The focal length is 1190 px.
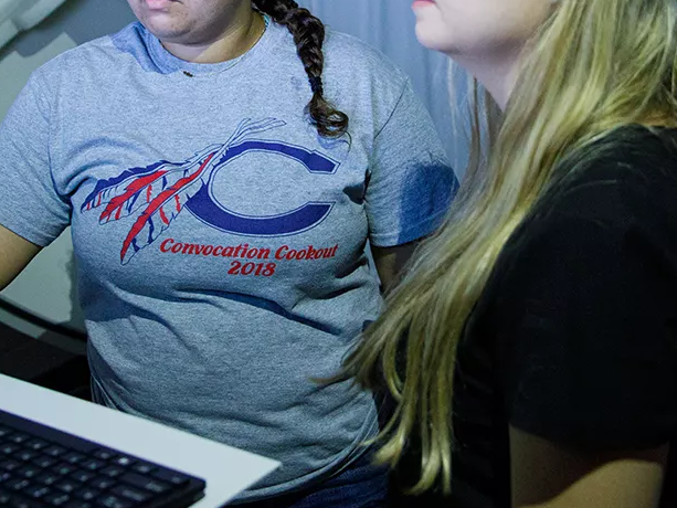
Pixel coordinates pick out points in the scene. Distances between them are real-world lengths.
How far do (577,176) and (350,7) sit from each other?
1.84 meters

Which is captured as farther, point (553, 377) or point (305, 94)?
point (305, 94)

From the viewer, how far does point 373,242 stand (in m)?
1.45

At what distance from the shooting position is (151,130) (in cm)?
135

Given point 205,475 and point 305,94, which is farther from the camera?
point 305,94

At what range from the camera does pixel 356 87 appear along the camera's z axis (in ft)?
4.56

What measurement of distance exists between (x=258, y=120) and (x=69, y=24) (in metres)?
0.77

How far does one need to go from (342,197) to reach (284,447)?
0.96 ft

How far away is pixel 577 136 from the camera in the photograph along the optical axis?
90 centimetres

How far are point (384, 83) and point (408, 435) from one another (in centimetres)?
53

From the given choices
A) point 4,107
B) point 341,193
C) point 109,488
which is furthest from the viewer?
point 4,107

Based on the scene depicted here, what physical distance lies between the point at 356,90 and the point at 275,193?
167 mm

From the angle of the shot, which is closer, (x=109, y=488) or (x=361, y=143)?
(x=109, y=488)

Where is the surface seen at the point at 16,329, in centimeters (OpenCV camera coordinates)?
(-66, 15, 243)

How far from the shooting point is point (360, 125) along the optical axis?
1382 mm

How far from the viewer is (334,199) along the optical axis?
1.35 metres

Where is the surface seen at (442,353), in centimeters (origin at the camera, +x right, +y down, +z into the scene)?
(8, 8, 95)

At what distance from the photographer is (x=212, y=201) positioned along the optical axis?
1.32 meters

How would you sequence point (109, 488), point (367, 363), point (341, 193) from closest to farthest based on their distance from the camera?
point (109, 488) → point (367, 363) → point (341, 193)

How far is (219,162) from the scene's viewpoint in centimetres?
133

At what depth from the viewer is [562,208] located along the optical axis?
0.84 m

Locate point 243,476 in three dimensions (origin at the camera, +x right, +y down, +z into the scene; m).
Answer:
(-0.07, 0.16, 0.88)

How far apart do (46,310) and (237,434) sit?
0.86 metres
